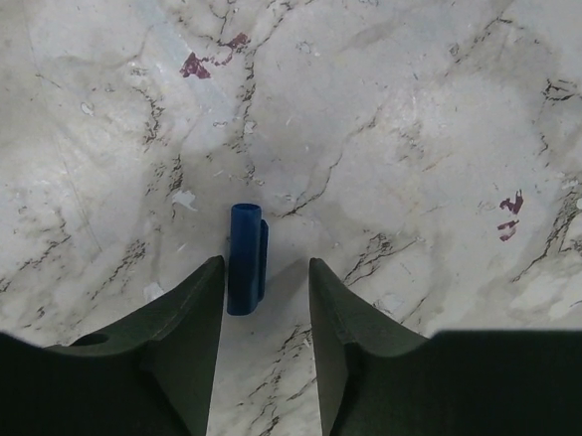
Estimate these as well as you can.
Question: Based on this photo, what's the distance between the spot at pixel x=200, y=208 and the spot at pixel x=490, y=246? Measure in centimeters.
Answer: Roughly 12.2 cm.

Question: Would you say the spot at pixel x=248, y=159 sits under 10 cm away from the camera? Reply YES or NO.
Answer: NO.

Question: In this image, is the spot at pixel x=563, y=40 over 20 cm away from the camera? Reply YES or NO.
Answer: NO.

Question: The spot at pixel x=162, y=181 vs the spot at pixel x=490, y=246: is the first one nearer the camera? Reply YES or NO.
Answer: YES.

